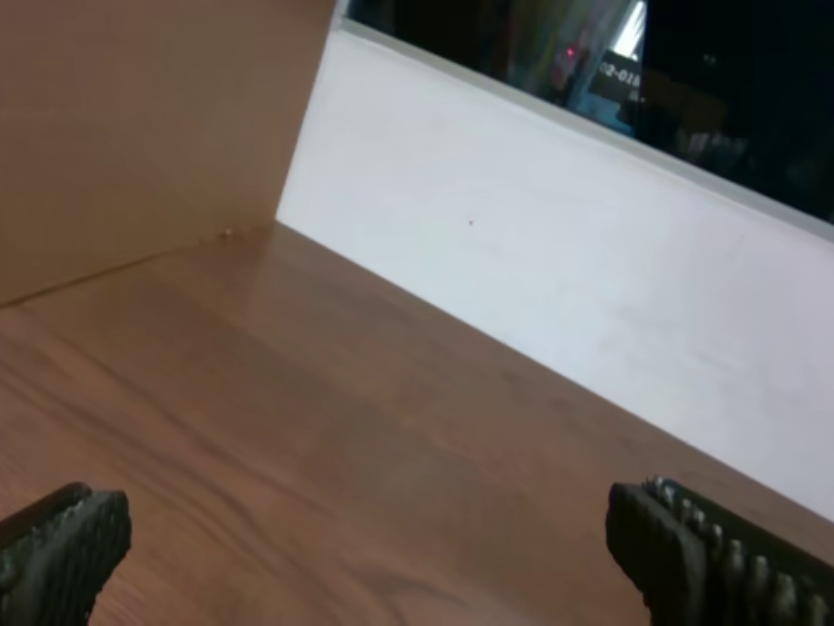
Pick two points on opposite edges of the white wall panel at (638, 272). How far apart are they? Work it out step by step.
True size ≈ 37.4 cm
Edges: (579, 384), (695, 168)
Size in the image = √((695 - 579)² + (384 - 168)²) = 245 px
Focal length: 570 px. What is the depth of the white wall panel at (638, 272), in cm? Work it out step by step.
Distance from the camera = focal length · true size / size in the image = 570 · 37.4 / 245 = 87.0 cm
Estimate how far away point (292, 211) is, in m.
1.070
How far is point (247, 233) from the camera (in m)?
1.008
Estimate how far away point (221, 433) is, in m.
0.584
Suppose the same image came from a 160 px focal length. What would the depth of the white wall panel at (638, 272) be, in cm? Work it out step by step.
Distance from the camera = focal length · true size / size in the image = 160 · 37.4 / 245 = 24.4 cm
